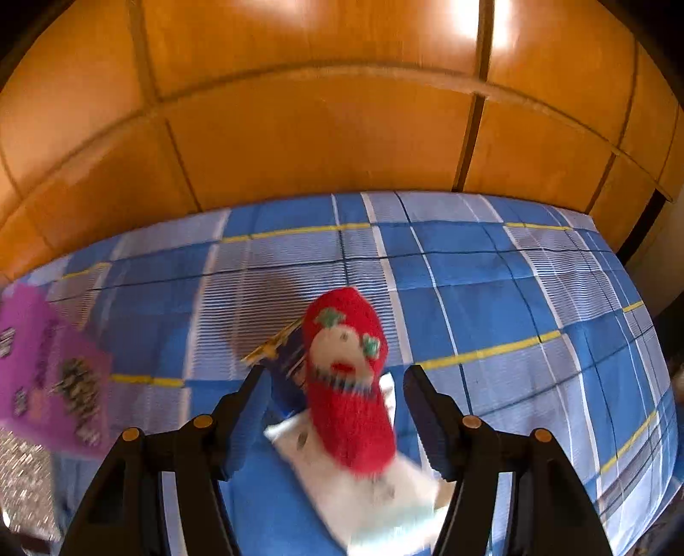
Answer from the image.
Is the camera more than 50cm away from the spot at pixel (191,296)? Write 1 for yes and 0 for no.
0
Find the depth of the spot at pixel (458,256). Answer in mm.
The spot at pixel (458,256) sits about 248mm away.
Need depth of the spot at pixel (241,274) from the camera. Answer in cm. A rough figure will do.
That's 24cm.
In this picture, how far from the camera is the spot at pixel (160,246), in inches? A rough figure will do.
About 11in from the camera.
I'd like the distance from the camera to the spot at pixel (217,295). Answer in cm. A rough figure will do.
Its depth is about 23cm.
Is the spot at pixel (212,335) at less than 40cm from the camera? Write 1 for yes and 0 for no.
1
